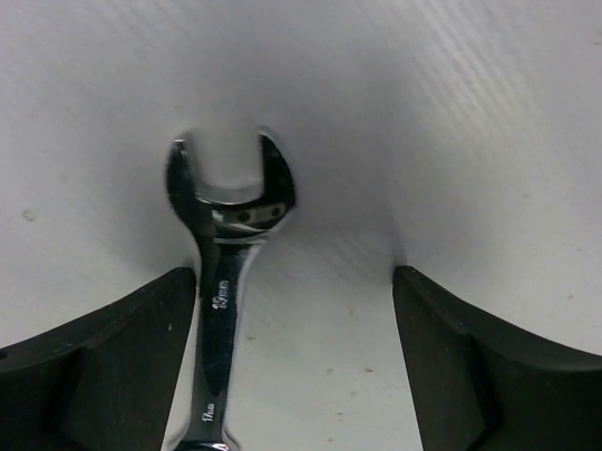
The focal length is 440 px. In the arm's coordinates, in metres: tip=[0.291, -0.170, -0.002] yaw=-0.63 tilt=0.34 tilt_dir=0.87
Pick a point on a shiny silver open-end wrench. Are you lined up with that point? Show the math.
Shiny silver open-end wrench: pixel (230, 232)
Going straight down, the gripper lands at: (293, 274)
Gap right in the picture ≈ -0.019 m
Gap up in the picture ≈ 0.018 m
Picture right, in the arm's axes = (cos(yaw), sin(yaw)) = (cos(-0.63), sin(-0.63)) = (0.808, -0.589)
Picture up, in the arm's axes = (-sin(yaw), cos(yaw)) = (0.589, 0.808)
Move = gap right * picture right + gap up * picture up = -0.019 * (0.808, -0.589) + 0.018 * (0.589, 0.808) = (-0.005, 0.026) m
Target = tip + move = (0.291, -0.170) + (-0.005, 0.026) = (0.286, -0.144) m
Distance to move = sqrt((-0.005)^2 + 0.026^2) = 0.026 m
Lined up (within 0.02 m)? 0.026 >= 0.02, so no
